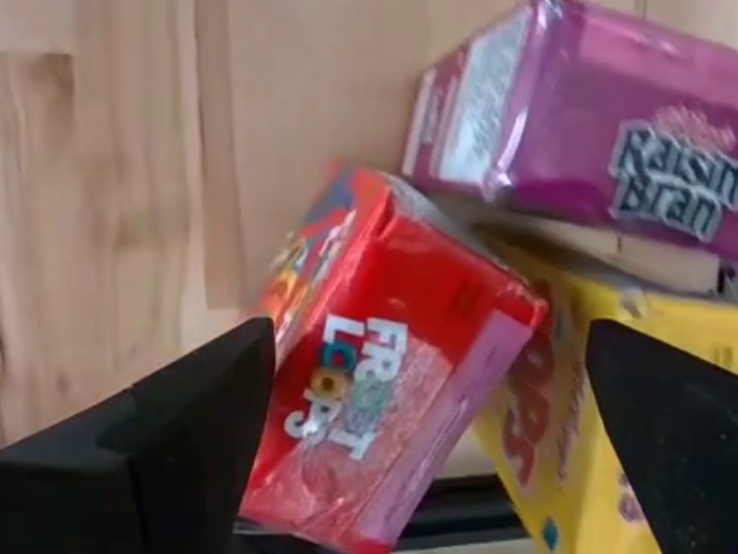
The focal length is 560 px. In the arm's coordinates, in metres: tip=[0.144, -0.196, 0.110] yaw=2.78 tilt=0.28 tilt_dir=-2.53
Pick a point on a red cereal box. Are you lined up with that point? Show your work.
Red cereal box: at (393, 357)
Spot straight below the gripper: (431, 337)
Error right in the picture ≈ -0.008 m
Error up in the picture ≈ -0.004 m
Picture right, in the arm's axes = (cos(yaw), sin(yaw)) = (cos(2.78), sin(2.78)) = (-0.935, 0.354)
Picture up, in the arm's axes = (-sin(yaw), cos(yaw)) = (-0.354, -0.935)
Move = error right * picture right + error up * picture up = -0.008 * (-0.935, 0.354) + (-0.004) * (-0.354, -0.935) = (0.009, 0.001) m
New position = tip + move = (0.144, -0.196) + (0.009, 0.001) = (0.153, -0.195) m
Length of the move = sqrt(0.009^2 + 0.001^2) = 0.009 m
Lined up (within 0.02 m)? 0.009 < 0.02, so yes
